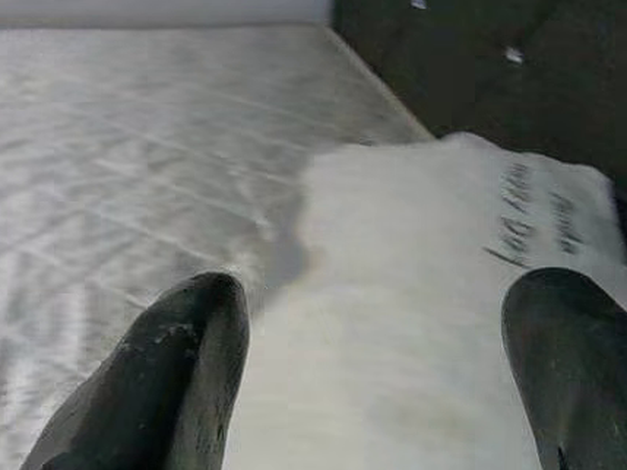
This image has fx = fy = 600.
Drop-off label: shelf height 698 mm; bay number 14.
I want to know how far the spot at pixel (291, 266) is from the camera. Tell me briefly. -> Depth: 45cm.
Need depth of the spot at pixel (575, 235) from the camera. Tell me briefly. -> 43cm.
Give an estimate of the distance between the pillow at pixel (424, 355) and the spot at pixel (487, 367). Tell me briefly. -> My estimate is 3cm.
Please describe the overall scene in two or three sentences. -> A large white, soft-looking item with dark lettering lies on a pale grey surface marked with a pattern of lines. A dark surface with a few small bright spots is visible in the upper right corner. The dark fingers of the gripper extend into view from the bottom of the photo.
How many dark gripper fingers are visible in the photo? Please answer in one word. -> Two
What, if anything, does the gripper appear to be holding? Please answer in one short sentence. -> The gripper is open and does not appear to be holding anything.
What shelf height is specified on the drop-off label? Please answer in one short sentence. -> The specified shelf height is 698 mm.
Does the spot at pixel (602, 113) lie beyond 30cm of the camera? (yes/no) -> Yes.
